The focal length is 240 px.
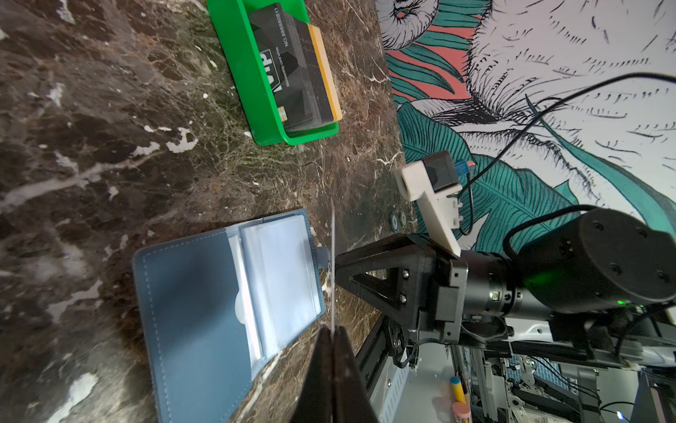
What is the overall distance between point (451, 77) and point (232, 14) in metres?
0.601

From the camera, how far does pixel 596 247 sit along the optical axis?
0.150 m

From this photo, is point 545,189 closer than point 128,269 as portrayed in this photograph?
No

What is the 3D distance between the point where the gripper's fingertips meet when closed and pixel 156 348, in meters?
0.084

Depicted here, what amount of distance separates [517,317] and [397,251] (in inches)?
4.77

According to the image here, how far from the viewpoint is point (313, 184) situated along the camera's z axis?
0.272 m

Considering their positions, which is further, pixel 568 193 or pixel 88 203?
pixel 568 193

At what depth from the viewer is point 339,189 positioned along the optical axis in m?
0.319

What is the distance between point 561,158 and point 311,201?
1.955ft

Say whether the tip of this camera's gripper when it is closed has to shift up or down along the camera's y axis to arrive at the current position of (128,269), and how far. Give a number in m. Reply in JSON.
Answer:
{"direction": "up", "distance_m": 0.018}

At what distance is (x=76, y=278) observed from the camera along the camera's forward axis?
0.110 meters

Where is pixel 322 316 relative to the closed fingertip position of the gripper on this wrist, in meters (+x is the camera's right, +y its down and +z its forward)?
(-0.008, 0.062, 0.161)

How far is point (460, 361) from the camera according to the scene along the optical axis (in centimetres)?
77.5

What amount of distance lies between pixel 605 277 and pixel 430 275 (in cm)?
10.1

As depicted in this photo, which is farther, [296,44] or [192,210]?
[296,44]

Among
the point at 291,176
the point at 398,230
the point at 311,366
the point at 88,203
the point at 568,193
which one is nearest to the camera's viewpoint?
the point at 311,366

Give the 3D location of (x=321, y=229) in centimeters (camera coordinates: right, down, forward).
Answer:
(-1.1, 2.7, 27.4)

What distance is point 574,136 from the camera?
505 millimetres

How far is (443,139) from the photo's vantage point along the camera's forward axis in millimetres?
636

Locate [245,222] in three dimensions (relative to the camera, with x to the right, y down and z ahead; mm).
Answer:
(-68, 13, 188)

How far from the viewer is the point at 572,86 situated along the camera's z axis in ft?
1.619

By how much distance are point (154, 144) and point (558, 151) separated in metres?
0.721

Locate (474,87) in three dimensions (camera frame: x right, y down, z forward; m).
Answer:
(0.353, -0.268, 0.582)

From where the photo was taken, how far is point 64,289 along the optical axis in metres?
0.107

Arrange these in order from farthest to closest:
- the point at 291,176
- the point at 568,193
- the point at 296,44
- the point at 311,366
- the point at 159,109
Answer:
the point at 568,193 → the point at 291,176 → the point at 296,44 → the point at 159,109 → the point at 311,366

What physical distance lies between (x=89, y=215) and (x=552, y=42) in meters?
0.770

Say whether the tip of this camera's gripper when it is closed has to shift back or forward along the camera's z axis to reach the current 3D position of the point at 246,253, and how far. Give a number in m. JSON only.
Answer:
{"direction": "forward", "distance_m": 0.087}
